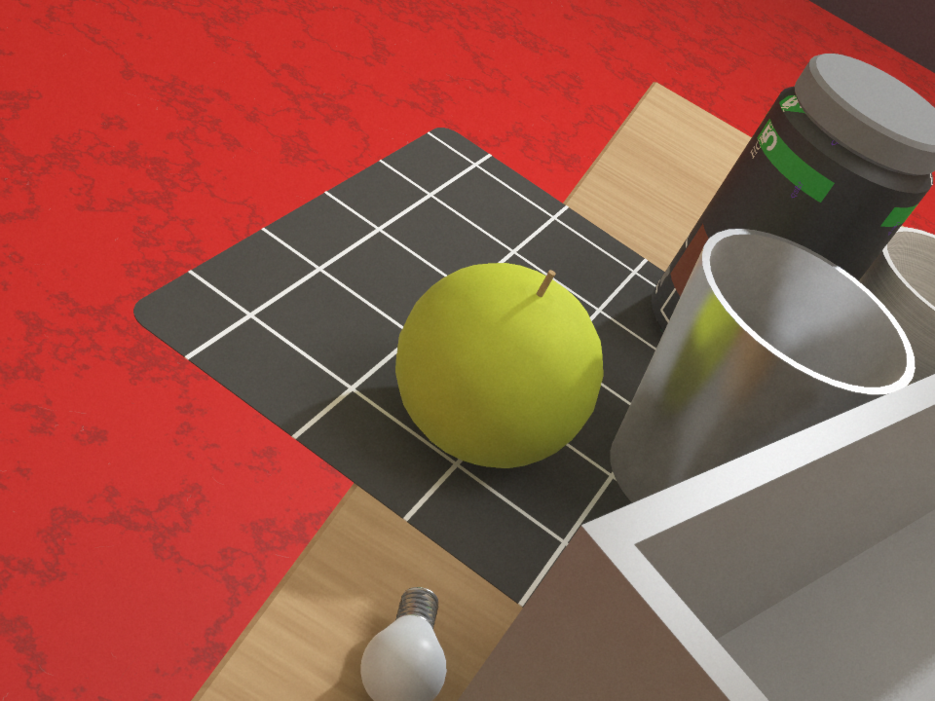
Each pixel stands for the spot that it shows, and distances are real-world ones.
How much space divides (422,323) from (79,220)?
1269 mm

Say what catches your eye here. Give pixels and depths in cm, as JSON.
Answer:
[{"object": "cup", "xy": [741, 379], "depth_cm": 41.1}]

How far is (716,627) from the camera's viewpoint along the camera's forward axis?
1.345 feet

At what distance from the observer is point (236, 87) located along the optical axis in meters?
1.974

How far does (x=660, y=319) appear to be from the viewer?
55.8 cm

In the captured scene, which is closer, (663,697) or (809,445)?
(663,697)

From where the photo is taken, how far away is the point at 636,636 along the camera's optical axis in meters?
0.259

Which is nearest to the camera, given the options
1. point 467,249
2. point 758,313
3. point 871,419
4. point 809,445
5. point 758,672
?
point 809,445

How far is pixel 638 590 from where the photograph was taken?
0.257 m

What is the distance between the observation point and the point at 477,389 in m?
0.404

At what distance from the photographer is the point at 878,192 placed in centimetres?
48.5

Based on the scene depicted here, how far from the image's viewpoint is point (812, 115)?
48.8cm

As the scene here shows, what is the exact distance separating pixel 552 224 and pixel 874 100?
0.166m

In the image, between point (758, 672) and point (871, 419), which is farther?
point (758, 672)

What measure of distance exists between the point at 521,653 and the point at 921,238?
1.206 feet

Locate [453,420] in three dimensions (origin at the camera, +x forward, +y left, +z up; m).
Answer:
(0.412, 0.005, -0.023)

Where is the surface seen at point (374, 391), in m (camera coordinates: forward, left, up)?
(0.455, 0.035, -0.015)

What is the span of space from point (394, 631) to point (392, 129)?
178.9 cm
